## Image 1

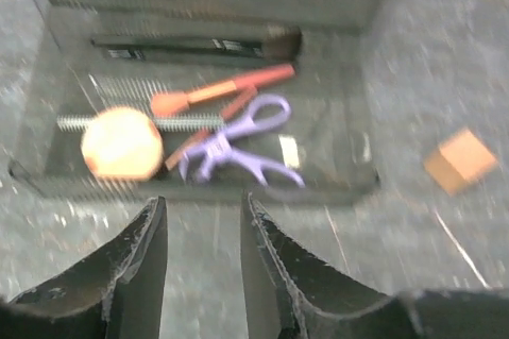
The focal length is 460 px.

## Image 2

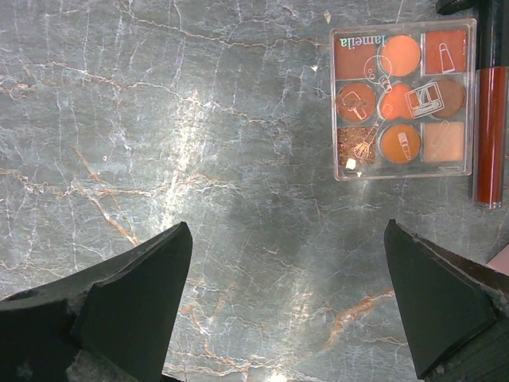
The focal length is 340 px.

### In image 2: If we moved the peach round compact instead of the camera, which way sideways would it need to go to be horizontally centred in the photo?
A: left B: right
A: left

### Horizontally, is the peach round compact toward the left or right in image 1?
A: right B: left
B: left

